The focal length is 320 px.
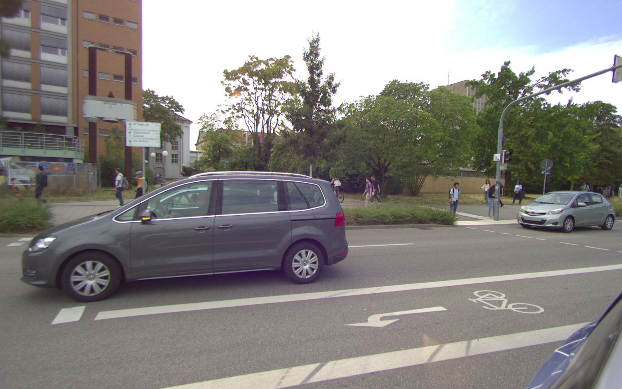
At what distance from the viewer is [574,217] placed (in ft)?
38.4

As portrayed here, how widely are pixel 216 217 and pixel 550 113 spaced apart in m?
29.9

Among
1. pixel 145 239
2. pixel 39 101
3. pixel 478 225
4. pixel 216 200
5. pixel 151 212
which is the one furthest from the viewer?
pixel 39 101

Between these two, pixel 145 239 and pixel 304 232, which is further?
pixel 304 232

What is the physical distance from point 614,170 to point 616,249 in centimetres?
4050

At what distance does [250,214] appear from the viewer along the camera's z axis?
477 centimetres

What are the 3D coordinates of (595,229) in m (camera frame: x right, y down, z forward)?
(10.72, 1.40, 11.95)

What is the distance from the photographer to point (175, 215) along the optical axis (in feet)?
16.0

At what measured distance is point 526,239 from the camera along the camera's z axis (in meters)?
9.60

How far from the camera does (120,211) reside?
479cm

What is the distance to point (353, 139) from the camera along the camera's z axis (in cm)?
2252

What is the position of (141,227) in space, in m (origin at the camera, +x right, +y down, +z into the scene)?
(-2.22, 0.47, 4.31)

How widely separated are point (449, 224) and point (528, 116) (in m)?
20.1

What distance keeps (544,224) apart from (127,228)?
13593 mm

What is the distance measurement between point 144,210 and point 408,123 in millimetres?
15922

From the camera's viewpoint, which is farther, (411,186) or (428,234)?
(411,186)

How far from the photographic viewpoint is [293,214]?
500 cm

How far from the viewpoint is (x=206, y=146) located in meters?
47.6

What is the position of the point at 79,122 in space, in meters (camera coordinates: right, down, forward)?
(-29.40, -8.49, 41.66)

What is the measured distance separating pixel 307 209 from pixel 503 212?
16.3 meters

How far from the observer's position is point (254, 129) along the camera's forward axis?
145ft

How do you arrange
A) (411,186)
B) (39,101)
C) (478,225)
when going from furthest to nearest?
(39,101) → (411,186) → (478,225)
